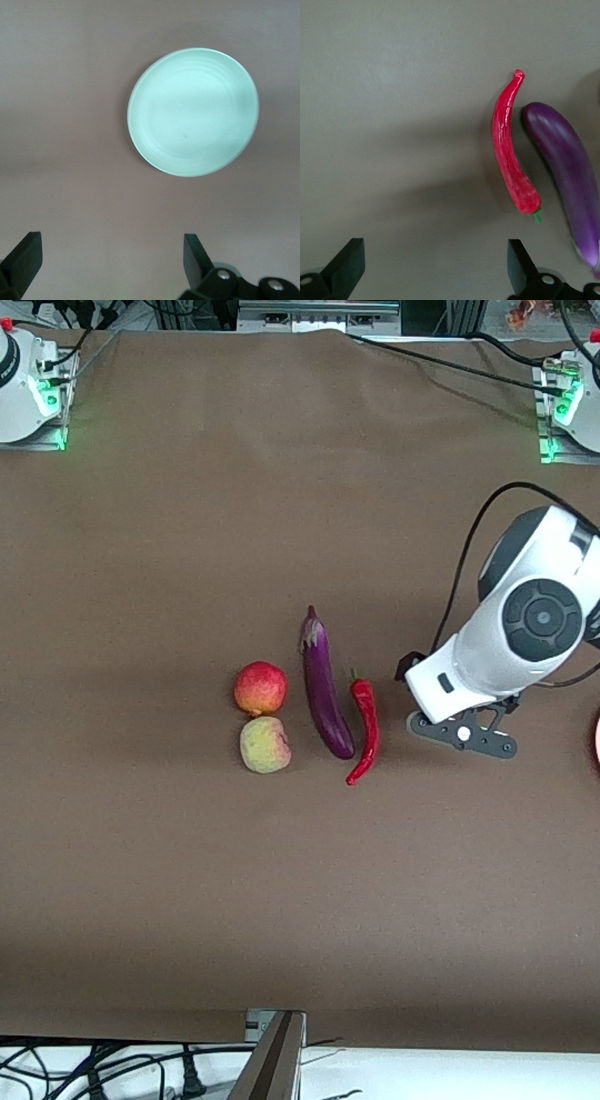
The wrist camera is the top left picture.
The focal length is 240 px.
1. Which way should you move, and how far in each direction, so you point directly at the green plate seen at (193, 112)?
right: 126 millimetres and up: 97 millimetres
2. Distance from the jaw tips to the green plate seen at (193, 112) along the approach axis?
285 millimetres
